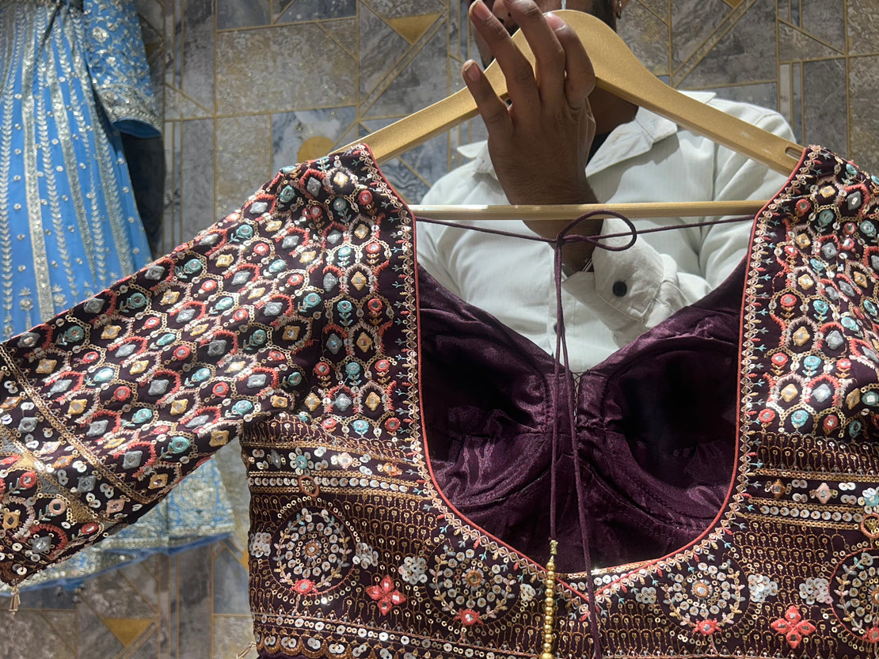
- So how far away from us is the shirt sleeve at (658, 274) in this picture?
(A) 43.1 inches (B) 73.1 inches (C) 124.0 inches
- (A)
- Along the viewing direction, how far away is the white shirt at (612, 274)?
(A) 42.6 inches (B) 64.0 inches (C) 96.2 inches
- (A)
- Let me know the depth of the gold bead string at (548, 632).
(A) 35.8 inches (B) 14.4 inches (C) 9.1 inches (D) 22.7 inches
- (A)
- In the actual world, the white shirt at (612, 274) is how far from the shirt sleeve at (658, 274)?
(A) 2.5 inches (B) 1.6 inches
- (B)
